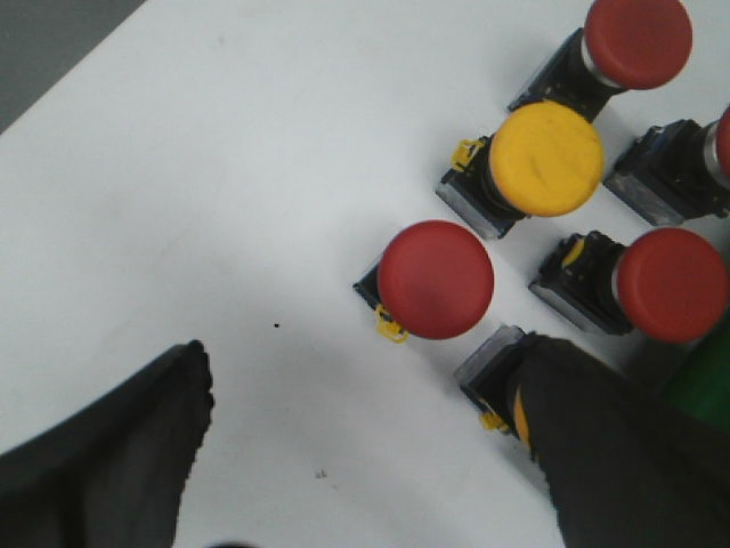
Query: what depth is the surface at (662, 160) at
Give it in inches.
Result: About 9.1 in.
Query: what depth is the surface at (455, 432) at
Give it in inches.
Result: About 9.9 in.
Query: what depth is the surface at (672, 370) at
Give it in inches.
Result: About 10.4 in.
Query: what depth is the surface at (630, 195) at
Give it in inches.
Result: About 10.2 in.
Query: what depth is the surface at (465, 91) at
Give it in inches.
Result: About 10.4 in.
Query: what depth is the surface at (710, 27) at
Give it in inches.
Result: About 11.0 in.
